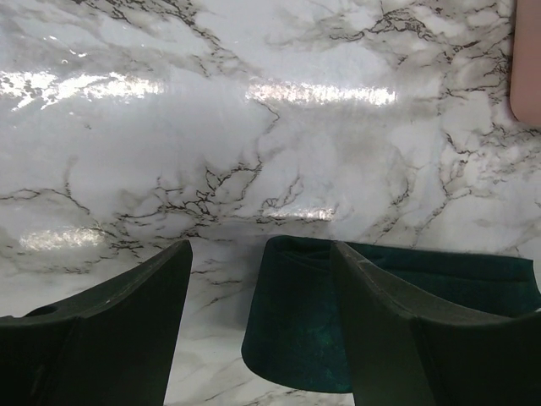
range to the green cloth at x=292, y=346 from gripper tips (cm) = 6.5
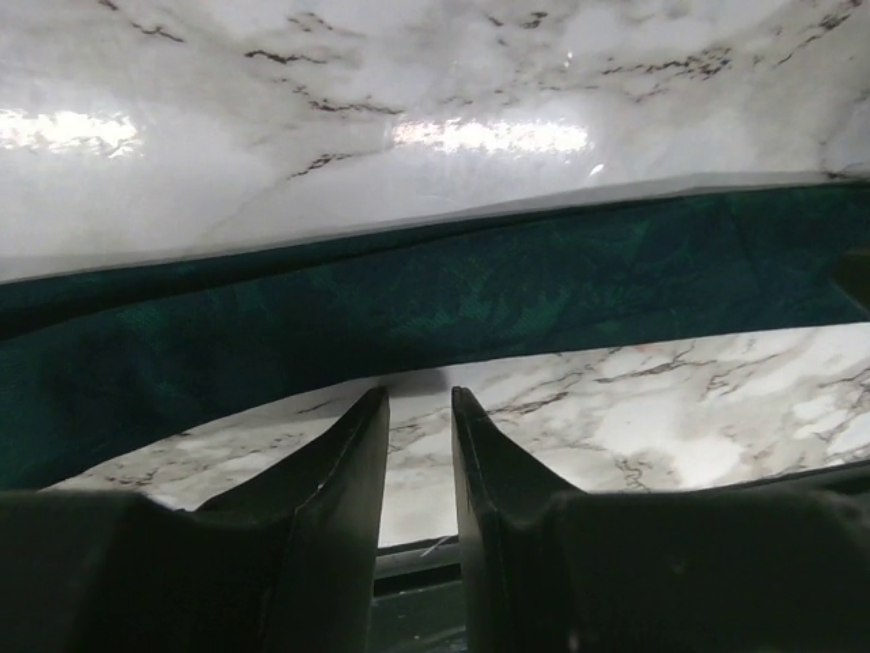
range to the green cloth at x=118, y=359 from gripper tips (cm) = 7.4
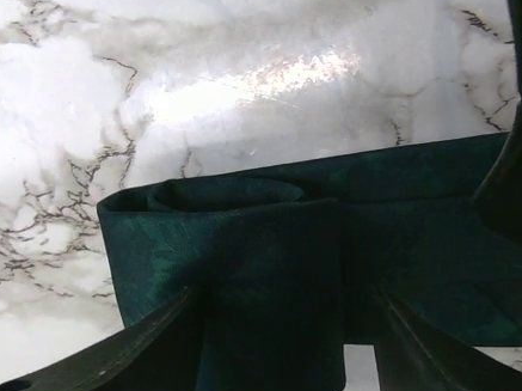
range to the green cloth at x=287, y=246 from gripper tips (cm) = 2.1
